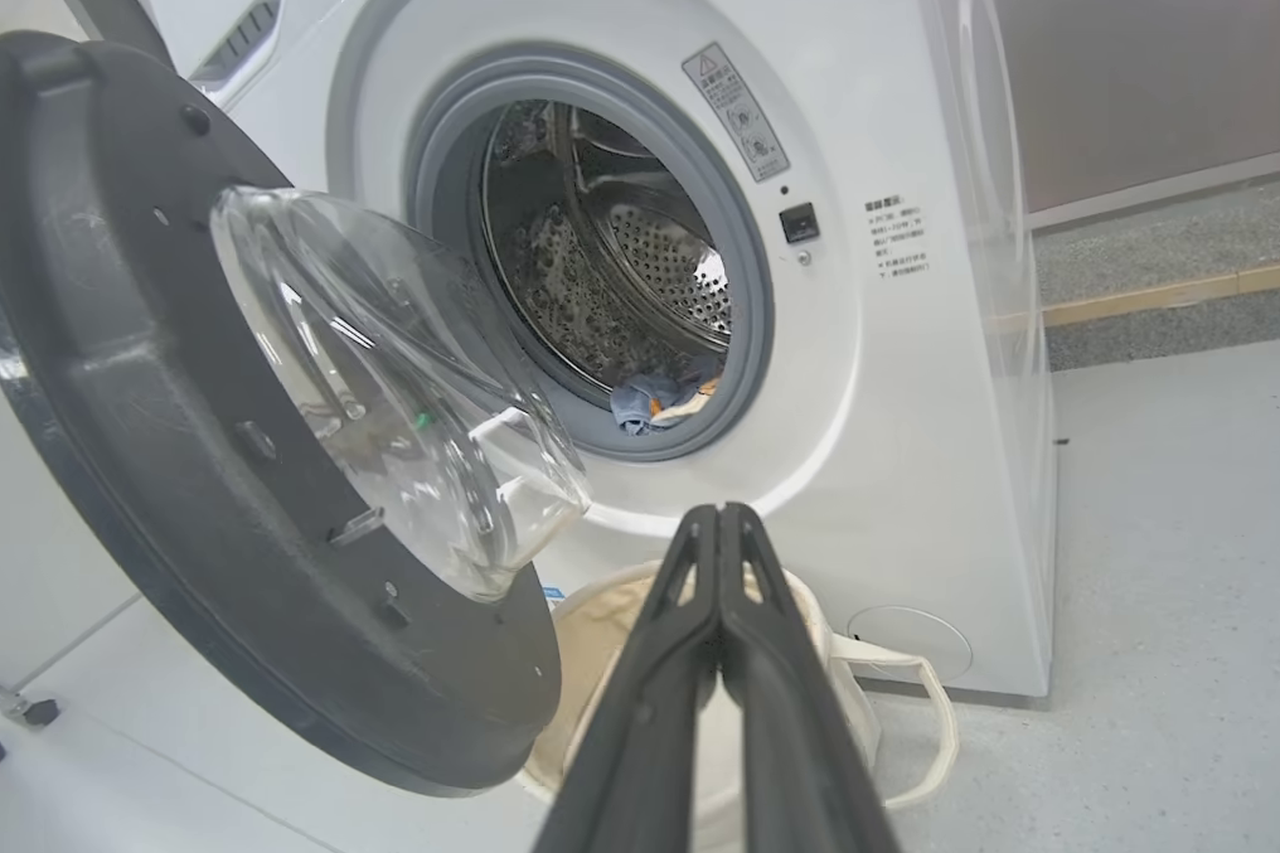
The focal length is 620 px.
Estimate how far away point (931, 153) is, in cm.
33.2
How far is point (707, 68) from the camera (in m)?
0.368
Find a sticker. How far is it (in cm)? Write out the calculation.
Location: (709, 69)
Opposite edges: (699, 53), (776, 173)
Size in pixels = √((776 - 699)² + (173 - 53)²) = 143 px
Physical size ≈ 8.2 cm
Depth = focal length · physical size / size in pixels = 620 · 8.2 / 143 = 35.6 cm
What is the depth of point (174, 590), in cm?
18.3
